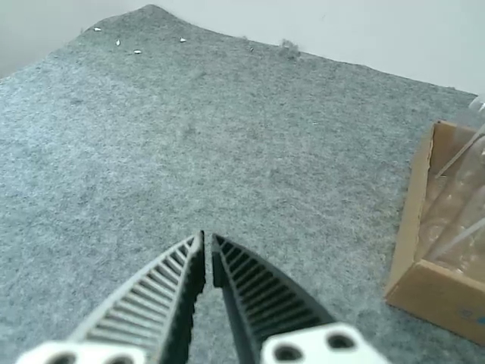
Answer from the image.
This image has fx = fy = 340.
The box seen at x=424, y=281 sits 21.2 centimeters from the camera.
Between the spot at pixel x=319, y=329 and the spot at pixel x=460, y=260, the more distant from the lens is the spot at pixel x=460, y=260.
The spot at pixel x=395, y=116 appears at a camera distance of 41.8 centimeters.
In this image, the depth of the spot at pixel x=361, y=56 is roughly 51.5 centimeters.
Looking through the camera, the spot at pixel x=187, y=255 is about 11.6 centimeters away.
Relative to the camera, the spot at pixel x=50, y=173 sits at a depth of 33.3 centimeters.
